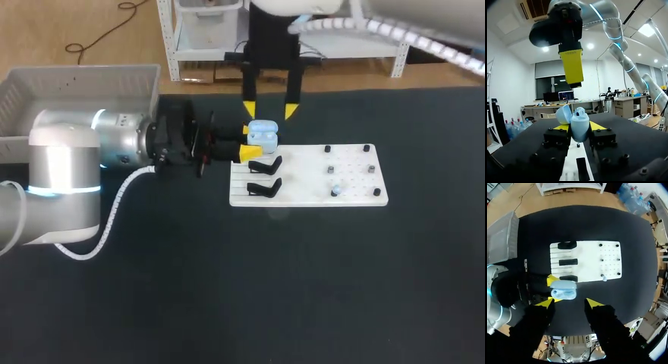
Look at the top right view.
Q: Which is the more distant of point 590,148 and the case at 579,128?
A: Point 590,148.
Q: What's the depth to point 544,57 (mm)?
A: 2609mm.
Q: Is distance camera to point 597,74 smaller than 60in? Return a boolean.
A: False
